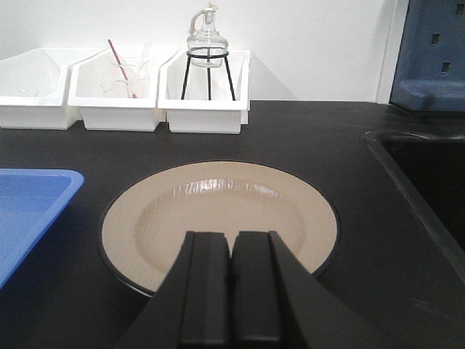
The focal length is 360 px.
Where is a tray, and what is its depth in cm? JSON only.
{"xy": [30, 207], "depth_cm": 43.9}
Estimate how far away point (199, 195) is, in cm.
41.2
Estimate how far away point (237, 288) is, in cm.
8.9
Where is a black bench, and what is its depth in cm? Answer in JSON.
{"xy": [363, 146], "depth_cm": 59.9}
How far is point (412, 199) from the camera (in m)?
0.46
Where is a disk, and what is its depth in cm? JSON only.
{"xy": [218, 199], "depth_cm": 41.0}
